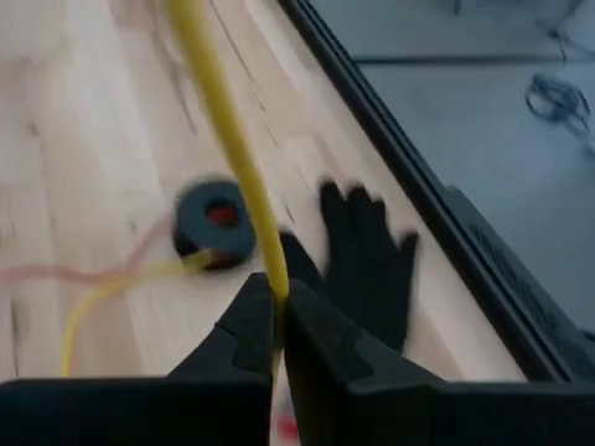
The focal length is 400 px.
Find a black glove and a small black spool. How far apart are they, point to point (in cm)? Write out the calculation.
Black glove: at (366, 284), depth ≈ 30.1 cm
Small black spool: at (215, 228), depth ≈ 28.1 cm
Difference across the image ≈ 11.9 cm
Depth difference = 30.1 − 28.1 = 2.0 cm
Distance = √(difference across the image² + depth difference²) = √(11.9² + 2.0²) = 12.1 cm
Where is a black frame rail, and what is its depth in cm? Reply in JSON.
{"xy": [555, 357], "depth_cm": 29.4}
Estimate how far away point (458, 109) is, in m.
1.875
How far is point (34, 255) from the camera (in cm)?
27.9
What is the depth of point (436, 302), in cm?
32.2
